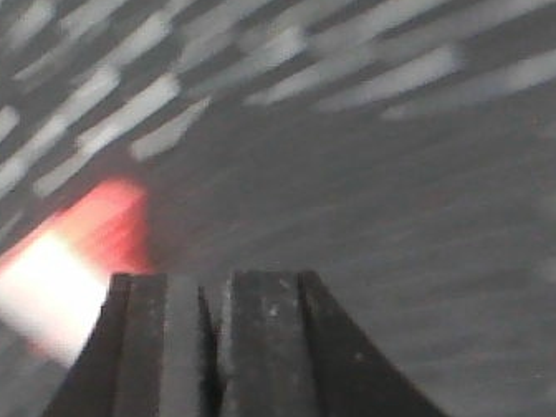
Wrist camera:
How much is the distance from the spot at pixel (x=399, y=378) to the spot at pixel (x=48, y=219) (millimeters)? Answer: 166 mm
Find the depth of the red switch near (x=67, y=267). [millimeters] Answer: 214 mm
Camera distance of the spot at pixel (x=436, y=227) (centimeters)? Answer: 19.2 cm
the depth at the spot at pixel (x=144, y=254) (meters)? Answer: 0.223 m
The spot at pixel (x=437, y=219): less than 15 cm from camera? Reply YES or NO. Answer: NO
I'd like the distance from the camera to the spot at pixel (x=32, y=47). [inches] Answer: 8.3 in
